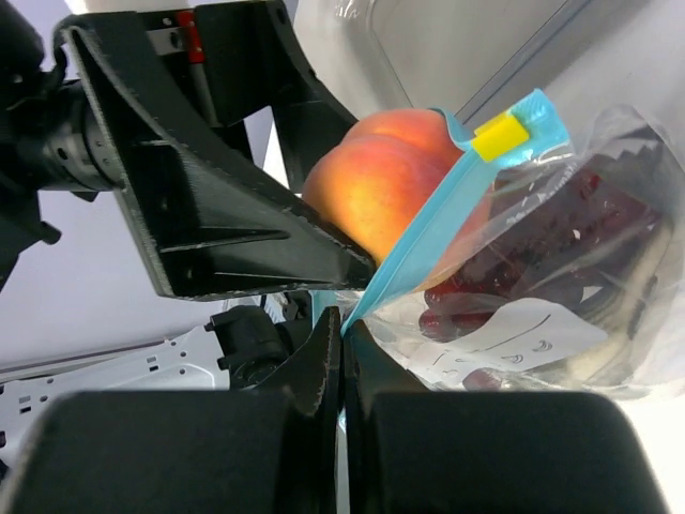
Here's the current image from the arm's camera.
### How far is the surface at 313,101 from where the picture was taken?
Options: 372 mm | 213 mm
213 mm

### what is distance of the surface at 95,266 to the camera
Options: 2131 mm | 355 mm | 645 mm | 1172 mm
645 mm

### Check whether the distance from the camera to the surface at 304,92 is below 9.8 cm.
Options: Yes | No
No

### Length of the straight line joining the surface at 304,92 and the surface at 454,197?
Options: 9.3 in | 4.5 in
4.5 in

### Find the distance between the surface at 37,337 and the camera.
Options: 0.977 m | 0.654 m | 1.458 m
0.654 m

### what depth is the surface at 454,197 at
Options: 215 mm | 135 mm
135 mm

